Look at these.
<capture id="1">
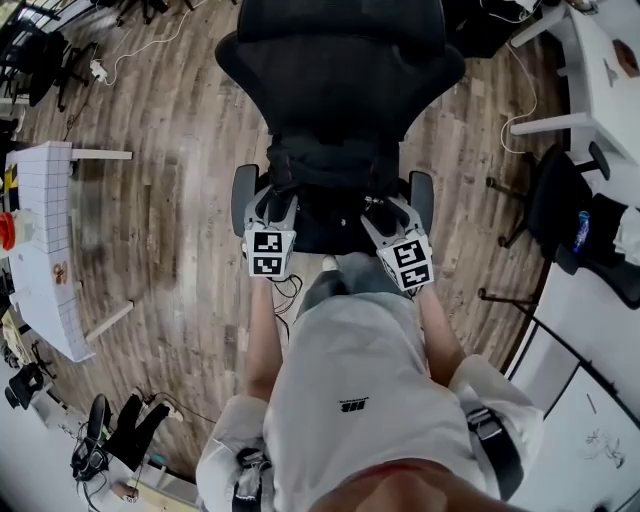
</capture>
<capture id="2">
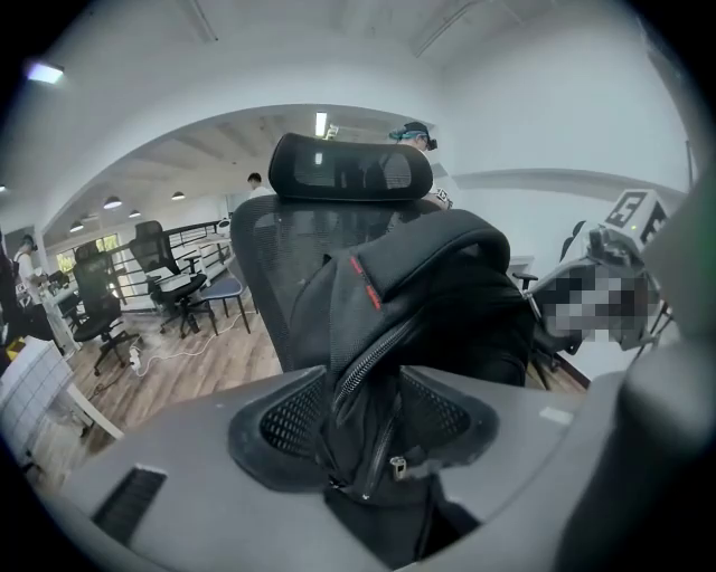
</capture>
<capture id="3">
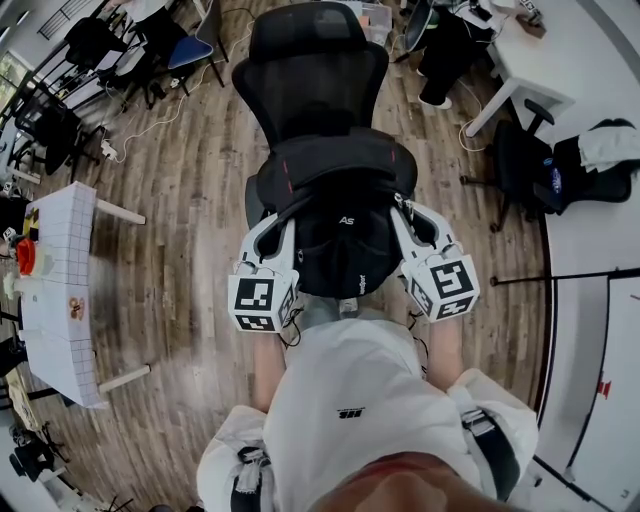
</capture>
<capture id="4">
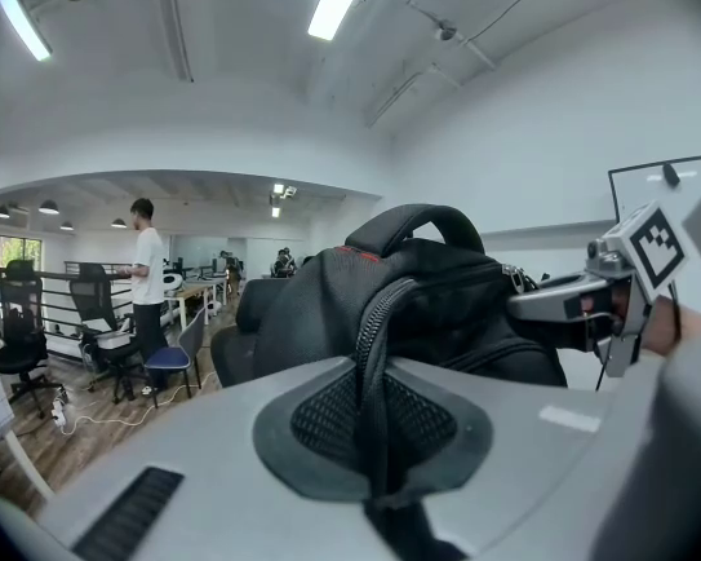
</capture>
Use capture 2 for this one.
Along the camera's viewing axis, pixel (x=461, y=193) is 182 cm out.
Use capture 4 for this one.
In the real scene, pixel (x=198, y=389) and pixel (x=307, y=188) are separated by 254 cm, point to point.
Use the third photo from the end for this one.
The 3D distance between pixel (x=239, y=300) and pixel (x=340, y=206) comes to 132 cm.
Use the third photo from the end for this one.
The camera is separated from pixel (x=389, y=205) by 38 cm.
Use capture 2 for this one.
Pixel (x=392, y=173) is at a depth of 35 cm.
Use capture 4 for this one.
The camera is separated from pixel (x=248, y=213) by 541 cm.
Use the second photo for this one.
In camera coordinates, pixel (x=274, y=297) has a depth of 30 cm.
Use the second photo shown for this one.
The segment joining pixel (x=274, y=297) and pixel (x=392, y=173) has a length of 37 cm.
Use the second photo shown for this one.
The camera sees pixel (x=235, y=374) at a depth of 97 cm.
